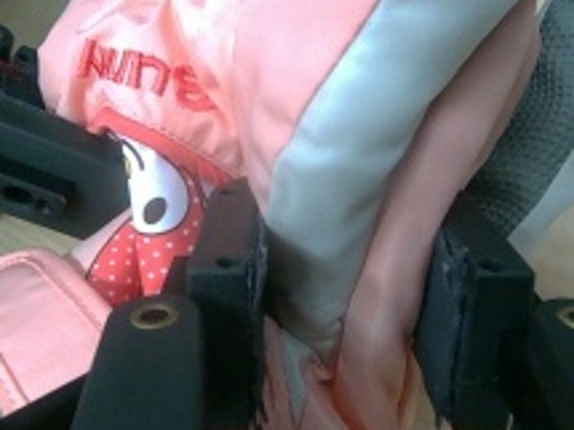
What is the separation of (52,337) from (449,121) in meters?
0.06

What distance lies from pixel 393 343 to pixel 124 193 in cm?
5.1

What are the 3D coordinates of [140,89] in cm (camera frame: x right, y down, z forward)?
(-2.3, -2.0, 9.0)

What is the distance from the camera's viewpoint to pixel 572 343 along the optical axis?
0.07 meters

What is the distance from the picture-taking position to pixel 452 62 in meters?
0.07

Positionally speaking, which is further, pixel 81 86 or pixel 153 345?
pixel 81 86

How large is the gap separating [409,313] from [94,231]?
5.8 cm

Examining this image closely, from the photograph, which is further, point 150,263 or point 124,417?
point 150,263

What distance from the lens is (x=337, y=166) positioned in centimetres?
7.4

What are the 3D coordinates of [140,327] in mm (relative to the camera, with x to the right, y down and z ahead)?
(-17, 13, 65)

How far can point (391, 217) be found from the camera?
3.24 inches

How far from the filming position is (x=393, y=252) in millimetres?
83

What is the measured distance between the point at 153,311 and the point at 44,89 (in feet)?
0.20

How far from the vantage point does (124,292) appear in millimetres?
89

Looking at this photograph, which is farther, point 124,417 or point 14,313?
point 14,313

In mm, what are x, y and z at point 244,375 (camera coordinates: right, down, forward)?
(-5, 20, 74)

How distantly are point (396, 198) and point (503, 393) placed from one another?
0.03 m

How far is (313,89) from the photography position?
0.231ft

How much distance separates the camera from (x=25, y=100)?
11.0 cm

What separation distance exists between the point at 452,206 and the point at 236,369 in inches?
1.67

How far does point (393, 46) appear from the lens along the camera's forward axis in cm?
6.7
